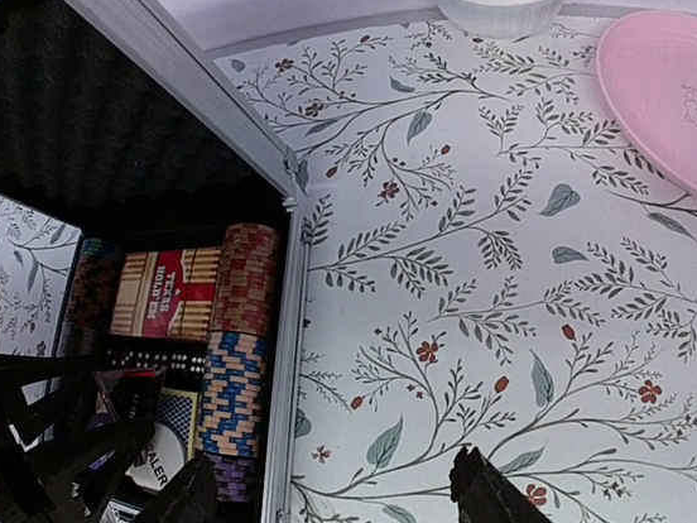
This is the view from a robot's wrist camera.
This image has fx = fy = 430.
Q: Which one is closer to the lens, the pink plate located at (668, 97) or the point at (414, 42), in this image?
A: the pink plate located at (668, 97)
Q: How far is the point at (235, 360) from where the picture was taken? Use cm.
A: 22.7 cm
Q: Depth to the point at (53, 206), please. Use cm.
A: 28.1 cm
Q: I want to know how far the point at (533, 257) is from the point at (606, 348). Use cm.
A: 7.2 cm
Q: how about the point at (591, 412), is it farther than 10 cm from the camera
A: yes
